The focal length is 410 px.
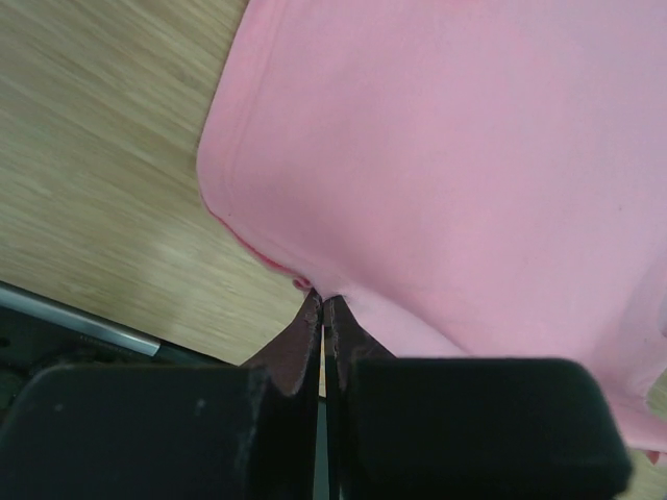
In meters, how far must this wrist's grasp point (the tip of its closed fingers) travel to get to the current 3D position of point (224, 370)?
0.115

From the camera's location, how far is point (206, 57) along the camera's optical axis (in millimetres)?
233

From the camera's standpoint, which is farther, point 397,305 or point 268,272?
point 397,305

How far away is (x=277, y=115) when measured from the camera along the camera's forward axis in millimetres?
259

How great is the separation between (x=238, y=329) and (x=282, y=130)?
0.462ft

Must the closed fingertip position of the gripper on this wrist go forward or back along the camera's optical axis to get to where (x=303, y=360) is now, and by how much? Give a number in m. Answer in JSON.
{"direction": "back", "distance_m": 0.064}

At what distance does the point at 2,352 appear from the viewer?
9.28 inches

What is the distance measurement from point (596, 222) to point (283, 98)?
1.041 ft

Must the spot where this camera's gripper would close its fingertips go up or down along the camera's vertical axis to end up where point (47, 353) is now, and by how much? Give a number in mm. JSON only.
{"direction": "down", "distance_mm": 43}

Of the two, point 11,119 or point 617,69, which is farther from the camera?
point 617,69

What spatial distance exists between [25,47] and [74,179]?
0.221 ft

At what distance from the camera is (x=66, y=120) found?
0.716 feet

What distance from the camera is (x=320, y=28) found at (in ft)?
0.814

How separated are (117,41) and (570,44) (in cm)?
31.4

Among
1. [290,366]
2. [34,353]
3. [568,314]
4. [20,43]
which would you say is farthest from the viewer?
[568,314]

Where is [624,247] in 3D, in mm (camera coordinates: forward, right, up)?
(410, 294, 5)

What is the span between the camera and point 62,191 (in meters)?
0.227

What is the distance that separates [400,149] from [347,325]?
0.688 feet

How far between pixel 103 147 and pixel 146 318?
4.29 inches

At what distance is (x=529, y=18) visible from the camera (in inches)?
11.38

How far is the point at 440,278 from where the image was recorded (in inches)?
13.55

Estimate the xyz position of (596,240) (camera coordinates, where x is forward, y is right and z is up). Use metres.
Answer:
(0.394, 0.255, 0.012)

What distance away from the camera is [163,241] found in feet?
0.836

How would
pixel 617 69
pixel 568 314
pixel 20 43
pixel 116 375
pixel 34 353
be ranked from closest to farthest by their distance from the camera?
pixel 116 375
pixel 20 43
pixel 34 353
pixel 617 69
pixel 568 314

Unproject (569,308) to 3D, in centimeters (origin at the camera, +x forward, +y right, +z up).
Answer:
(41.5, 24.0, -5.8)

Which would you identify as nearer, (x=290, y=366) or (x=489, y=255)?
(x=290, y=366)

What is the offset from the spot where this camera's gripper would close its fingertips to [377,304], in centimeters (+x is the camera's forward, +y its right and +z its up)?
(18.6, 3.9, -2.5)
